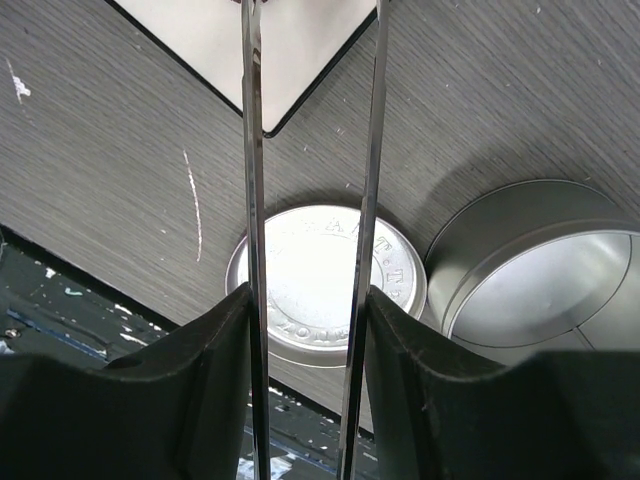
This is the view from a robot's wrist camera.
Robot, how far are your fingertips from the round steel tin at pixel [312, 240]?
approx. 0.12 m

